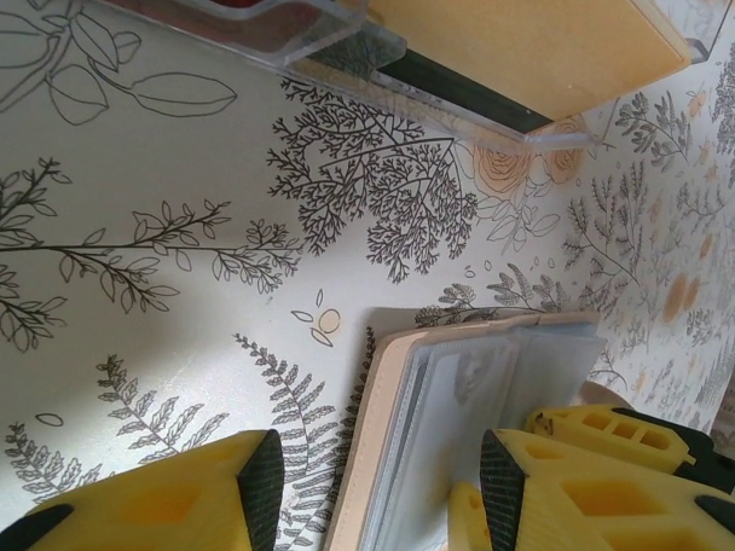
**Tell me if the spot at (653, 45) is nearer to the camera than 7.2 centimetres. (Y/N)**
N

**Tell me if the spot at (421, 9) is nearer to the camera than 20 centimetres. (Y/N)**
Y

**Tell me if the spot at (64, 341) is nearer to the camera than 5 centimetres. (Y/N)**
N

